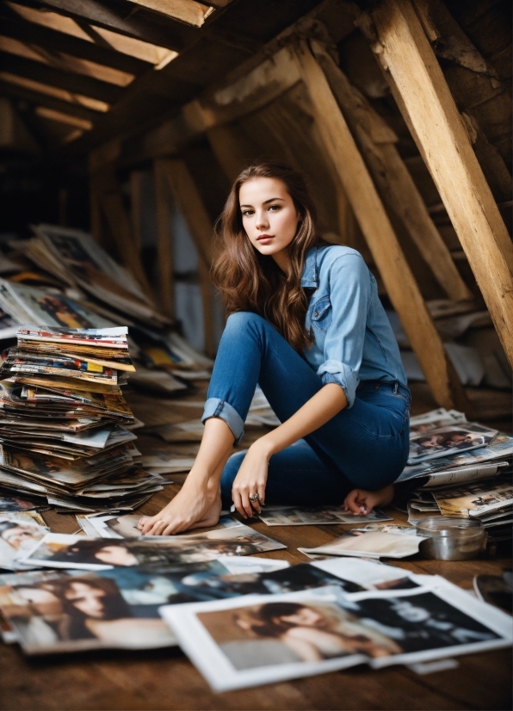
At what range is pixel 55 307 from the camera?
9.49 feet

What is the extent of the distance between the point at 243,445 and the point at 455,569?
44.4 inches

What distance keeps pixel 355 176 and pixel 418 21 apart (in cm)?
60

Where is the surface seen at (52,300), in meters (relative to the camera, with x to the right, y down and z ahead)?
(-0.87, -0.23, 2.95)

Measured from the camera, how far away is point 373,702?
0.92 meters

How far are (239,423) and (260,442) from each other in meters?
0.10

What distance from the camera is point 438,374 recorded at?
2.59 metres

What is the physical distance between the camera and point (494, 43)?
1.94 meters

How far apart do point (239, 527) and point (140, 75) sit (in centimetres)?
226

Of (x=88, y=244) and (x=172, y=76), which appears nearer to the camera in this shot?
(x=172, y=76)

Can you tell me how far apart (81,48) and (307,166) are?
44.5 inches

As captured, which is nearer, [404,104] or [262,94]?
[404,104]

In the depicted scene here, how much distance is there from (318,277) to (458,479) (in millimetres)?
633

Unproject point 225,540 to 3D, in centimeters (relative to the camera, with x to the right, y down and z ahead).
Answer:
(-7, 40, 148)

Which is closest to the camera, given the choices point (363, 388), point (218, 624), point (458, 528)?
point (218, 624)

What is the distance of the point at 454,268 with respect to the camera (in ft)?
9.41

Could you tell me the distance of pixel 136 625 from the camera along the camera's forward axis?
40.7 inches

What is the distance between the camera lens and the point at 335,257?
1684 millimetres

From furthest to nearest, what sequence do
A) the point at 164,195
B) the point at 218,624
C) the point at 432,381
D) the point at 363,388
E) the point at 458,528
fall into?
the point at 164,195 > the point at 432,381 > the point at 363,388 > the point at 458,528 > the point at 218,624

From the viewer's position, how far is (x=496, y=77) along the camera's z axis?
1.96 m

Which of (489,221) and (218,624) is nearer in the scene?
(218,624)

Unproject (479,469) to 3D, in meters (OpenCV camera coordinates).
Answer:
(0.58, 0.30, 1.79)

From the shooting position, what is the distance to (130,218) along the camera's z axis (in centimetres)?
480
